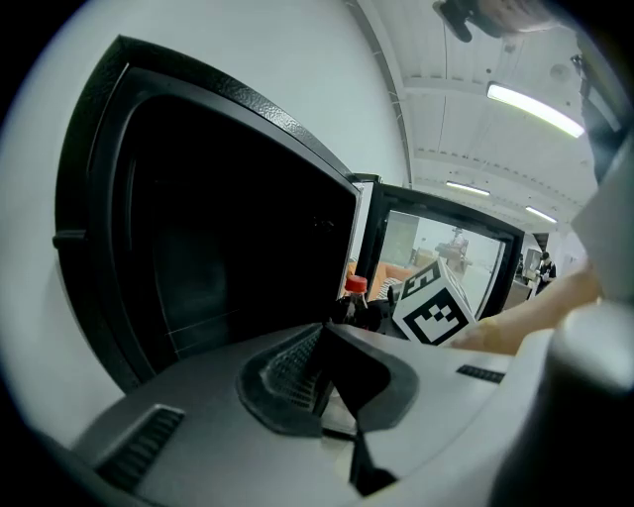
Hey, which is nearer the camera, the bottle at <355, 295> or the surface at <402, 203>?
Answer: The bottle at <355, 295>
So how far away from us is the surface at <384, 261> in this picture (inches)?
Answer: 12.3 in
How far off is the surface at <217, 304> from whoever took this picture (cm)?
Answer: 39.1 cm
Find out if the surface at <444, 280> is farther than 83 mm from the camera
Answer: Yes
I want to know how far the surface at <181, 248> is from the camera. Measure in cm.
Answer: 28.3 cm
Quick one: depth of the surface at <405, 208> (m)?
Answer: 0.270 m
